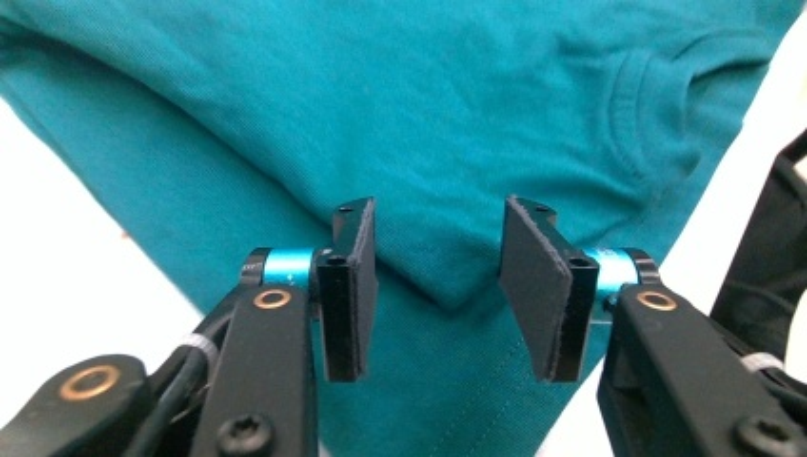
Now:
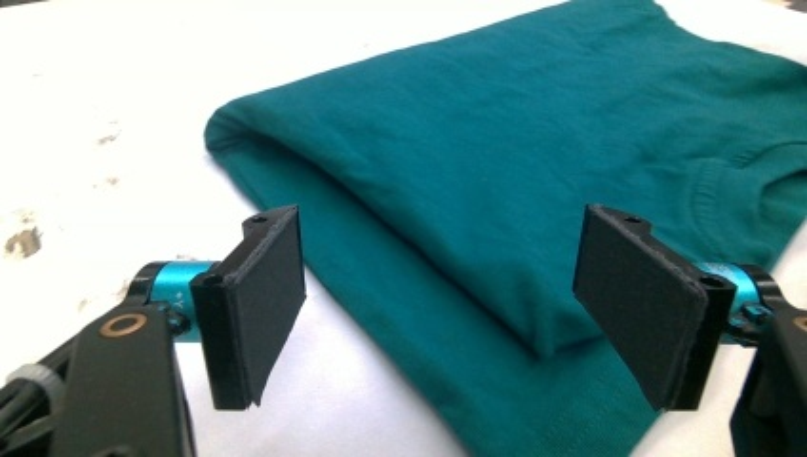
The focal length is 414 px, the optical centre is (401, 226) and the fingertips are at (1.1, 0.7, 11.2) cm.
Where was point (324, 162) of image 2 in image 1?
[146, 76]
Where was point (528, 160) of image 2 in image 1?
[425, 61]
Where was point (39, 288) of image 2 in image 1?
out of view
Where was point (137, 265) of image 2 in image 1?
out of view
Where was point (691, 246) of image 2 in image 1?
[604, 168]
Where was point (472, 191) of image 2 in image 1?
[351, 105]
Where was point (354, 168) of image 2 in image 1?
[188, 82]
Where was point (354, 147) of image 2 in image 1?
[187, 52]
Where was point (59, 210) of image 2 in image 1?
out of view
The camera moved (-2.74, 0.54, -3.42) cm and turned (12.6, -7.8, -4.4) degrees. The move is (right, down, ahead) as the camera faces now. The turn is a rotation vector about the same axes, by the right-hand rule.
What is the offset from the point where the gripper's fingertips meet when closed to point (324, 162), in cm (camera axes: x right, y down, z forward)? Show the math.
Same point in image 1: (146, 76)
Lens distortion: small
Corrected for the turn = (146, 76) rotated by (-12.6, 7.8, 4.4) degrees = (237, 165)
Parallax in x = 237 - 324 = -87 px
Pixels from centre = 237 - 401 = -164 px
Depth = (focal length * move right - pixels from centre * move ahead) / parallax = (414 * (-2.74) - (-164) * (-3.42)) / (-87) = (-1134.36 - 560.88) / (-87) = -1695.24 / (-87) = 19.5 cm
Right of the camera = (x - centre x) * depth / focal length = (324 - 401) * 19.5 / 414 = -3.6 cm
Down from the camera = (y - centre y) * depth / focal length = (162 - 226) * 19.5 / 414 = -3.0 cm
Offset = (right, down, depth) - fingertips = (-3.6, -3.0, 19.5) - (1.1, 0.7, 11.2) = (-4.7, -3.7, 8.3) cm
Between the fingers? no
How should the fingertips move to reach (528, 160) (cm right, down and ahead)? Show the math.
Same point in image 1: (425, 61)
Lens distortion: small
Corrected for the turn = (425, 61) rotated by (-12.6, 7.8, 4.4) degrees = (488, 162)
Parallax in x = 488 - 528 = -40 px
Pixels from centre = 488 - 401 = 87 px
Depth = (focal length * move right - pixels from centre * move ahead) / parallax = (414 * (-2.74) - 87 * (-3.42)) / (-40) = (-1134.36 - (-297.54)) / (-40) = -836.82 / (-40) = 20.9 cm
Right of the camera = (x - centre x) * depth / focal length = (528 - 401) * 20.9 / 414 = 6.4 cm
Down from the camera = (y - centre y) * depth / focal length = (160 - 226) * 20.9 / 414 = -3.3 cm
Offset = (right, down, depth) - fingertips = (6.4, -3.3, 20.9) - (1.1, 0.7, 11.2) = (5.3, -4.0, 9.7) cm
Between the fingers? no
